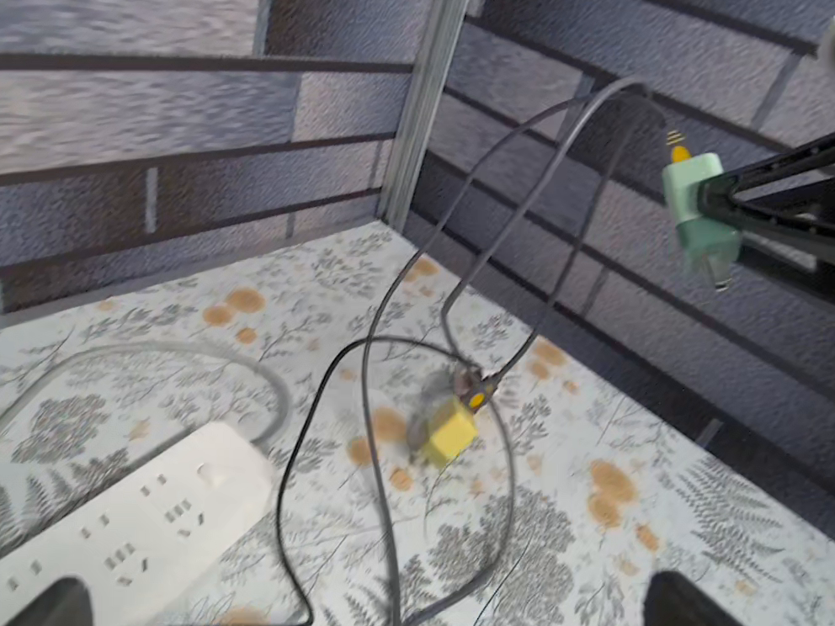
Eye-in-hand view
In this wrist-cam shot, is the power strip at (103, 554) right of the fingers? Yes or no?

No.

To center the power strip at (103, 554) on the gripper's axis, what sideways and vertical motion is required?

Shift 15.1cm to the left and 19.9cm down.

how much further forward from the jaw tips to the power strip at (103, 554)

16.7cm in the pointing direction.

